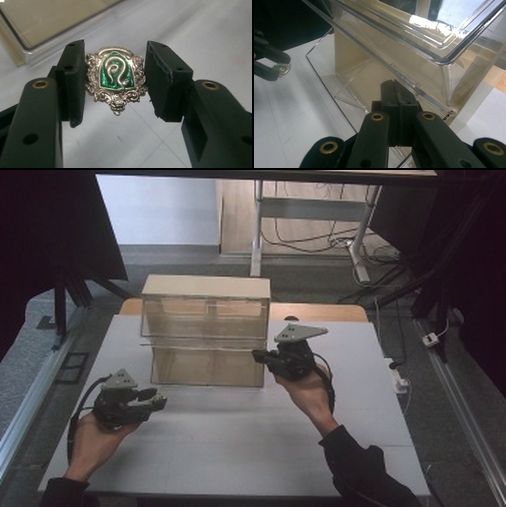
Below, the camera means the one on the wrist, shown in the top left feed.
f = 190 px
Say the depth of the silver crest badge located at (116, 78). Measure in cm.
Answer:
8.7
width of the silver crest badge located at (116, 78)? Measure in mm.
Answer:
29
